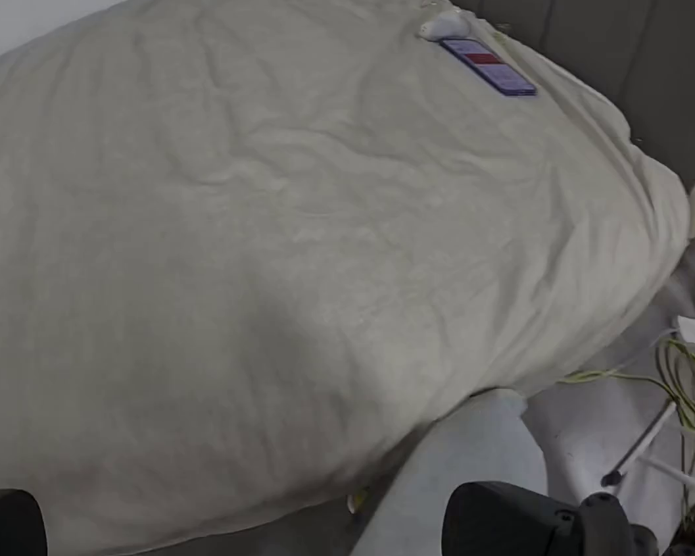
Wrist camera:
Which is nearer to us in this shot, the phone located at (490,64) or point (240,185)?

point (240,185)

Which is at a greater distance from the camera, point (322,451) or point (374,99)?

point (374,99)

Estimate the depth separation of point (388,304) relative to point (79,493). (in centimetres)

11.3 centimeters

